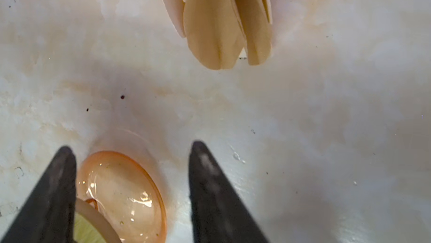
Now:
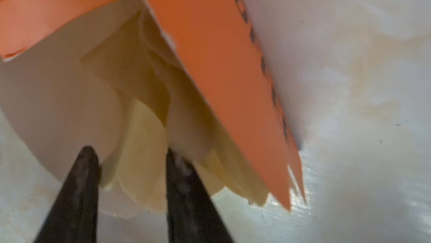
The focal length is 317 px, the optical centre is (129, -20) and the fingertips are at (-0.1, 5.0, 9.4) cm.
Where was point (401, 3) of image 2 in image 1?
out of view
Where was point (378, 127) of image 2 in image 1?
[315, 38]
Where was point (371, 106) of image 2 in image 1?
[314, 25]
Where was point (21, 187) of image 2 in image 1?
[50, 82]
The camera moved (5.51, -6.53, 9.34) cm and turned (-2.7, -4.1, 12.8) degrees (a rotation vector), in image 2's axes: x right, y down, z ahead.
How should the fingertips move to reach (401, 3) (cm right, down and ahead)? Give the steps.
In image 1: out of view, so can't triangulate
Depth by eye ~ 13.1 cm
Right of the camera = (x - centre x) * depth / focal length = (401 - 129) * 13.1 / 317 = 11.2 cm
Down from the camera = (y - centre y) * depth / focal length = (3 - (-20)) * 13.1 / 317 = 1.0 cm
From the fingertips = (right, down, depth) - fingertips = (11.2, 1.0, 13.1) - (-0.1, 5.0, 9.4) = (11.3, -4.0, 3.7) cm
Between the fingers? no
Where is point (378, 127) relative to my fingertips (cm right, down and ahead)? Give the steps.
In image 1: (315, 38)
Lens distortion: small
Without the rotation = (315, 38) rotated by (2.7, 4.1, -12.8) degrees = (353, -22)
Parallax in y = -22 - 127 = -149 px
Pixels from centre = -22 - (-20) = -2 px
Depth = (focal length * move down - pixels from centre * move ahead) / parallax = (317 * (-6.53) - (-2) * 9.34) / (-149) = (-2070.01 - (-18.68)) / (-149) = -2051.33 / (-149) = 13.8 cm
Right of the camera ~ 10.9 cm
Down from the camera ~ 6.0 cm
From the fingertips = (right, down, depth) - fingertips = (10.9, 6.0, 13.8) - (-0.1, 5.0, 9.4) = (11.0, 1.0, 4.4) cm
Between the fingers? no
